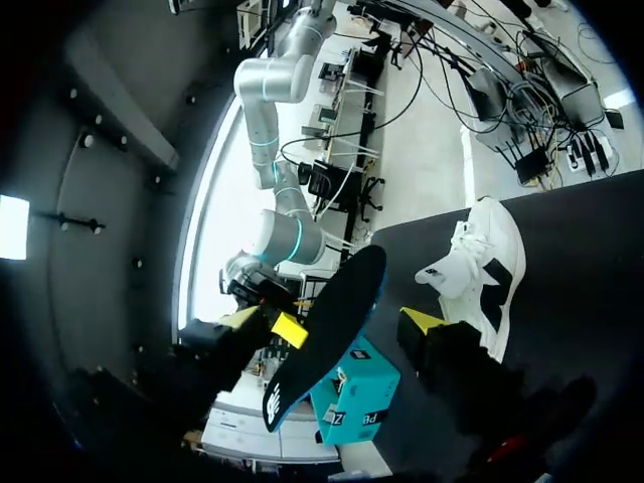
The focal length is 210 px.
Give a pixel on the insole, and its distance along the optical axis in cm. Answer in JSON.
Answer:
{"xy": [332, 331], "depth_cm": 17.5}

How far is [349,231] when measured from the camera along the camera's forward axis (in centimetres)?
349.9

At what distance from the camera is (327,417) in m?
0.525

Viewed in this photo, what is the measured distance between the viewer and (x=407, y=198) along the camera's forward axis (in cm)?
205.1

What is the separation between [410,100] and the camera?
2.117m

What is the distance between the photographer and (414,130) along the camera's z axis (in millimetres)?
2042

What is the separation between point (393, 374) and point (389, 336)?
0.132 metres

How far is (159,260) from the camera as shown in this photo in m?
2.643

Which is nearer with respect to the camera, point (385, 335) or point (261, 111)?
point (261, 111)

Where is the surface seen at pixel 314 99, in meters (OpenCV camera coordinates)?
(-0.231, -2.632, 3.435)

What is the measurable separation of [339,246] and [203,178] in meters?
2.451

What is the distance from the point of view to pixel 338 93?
3219 millimetres

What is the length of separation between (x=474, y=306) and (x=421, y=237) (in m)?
0.325

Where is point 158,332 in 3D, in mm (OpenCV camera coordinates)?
(-2906, 1653, 2517)

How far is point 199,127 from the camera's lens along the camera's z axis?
2816 mm

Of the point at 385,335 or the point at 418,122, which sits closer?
the point at 385,335

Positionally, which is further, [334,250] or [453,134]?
[334,250]

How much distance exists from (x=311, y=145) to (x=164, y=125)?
2.572m
